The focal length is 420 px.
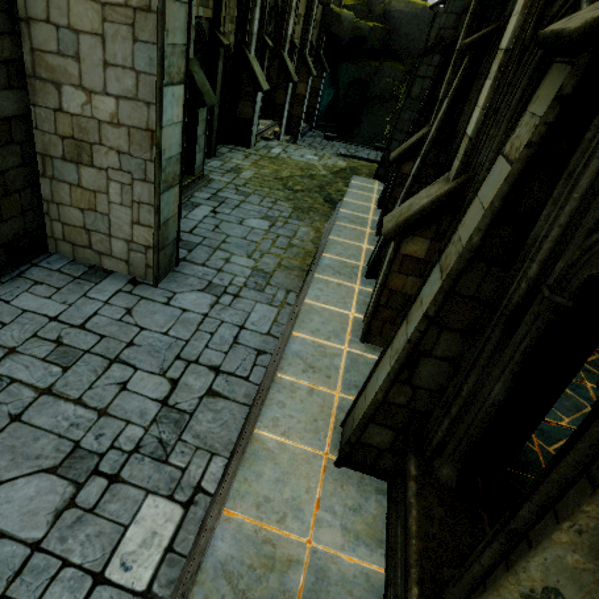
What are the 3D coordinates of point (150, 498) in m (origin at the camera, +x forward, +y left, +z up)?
(4.60, 1.68, -2.23)

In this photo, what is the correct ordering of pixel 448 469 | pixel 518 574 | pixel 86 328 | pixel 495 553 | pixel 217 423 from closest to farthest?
pixel 518 574 → pixel 495 553 → pixel 448 469 → pixel 217 423 → pixel 86 328

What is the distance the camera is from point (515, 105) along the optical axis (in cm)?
502

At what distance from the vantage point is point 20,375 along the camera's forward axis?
218 inches

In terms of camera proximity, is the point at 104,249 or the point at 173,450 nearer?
the point at 173,450

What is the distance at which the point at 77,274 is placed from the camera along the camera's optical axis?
25.8 ft

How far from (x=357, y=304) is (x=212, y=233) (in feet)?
14.2

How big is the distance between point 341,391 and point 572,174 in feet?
13.4

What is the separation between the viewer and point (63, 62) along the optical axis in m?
6.36

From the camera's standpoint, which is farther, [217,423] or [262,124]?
[262,124]

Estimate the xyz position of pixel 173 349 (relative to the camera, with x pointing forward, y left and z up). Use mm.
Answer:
(6679, 2072, -812)

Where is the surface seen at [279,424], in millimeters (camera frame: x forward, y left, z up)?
(5520, 279, -1627)

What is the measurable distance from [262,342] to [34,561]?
435cm

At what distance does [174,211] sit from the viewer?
26.1 ft

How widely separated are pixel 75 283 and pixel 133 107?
3394mm

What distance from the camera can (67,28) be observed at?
20.0 ft

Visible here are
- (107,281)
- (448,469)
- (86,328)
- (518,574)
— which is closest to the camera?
(518,574)

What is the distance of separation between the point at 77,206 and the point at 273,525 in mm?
6589

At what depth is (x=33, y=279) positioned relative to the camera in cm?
741

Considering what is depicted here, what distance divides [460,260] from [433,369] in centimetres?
118

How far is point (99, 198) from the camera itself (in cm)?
746

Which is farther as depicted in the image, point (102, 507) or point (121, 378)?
point (121, 378)

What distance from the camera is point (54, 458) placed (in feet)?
15.4
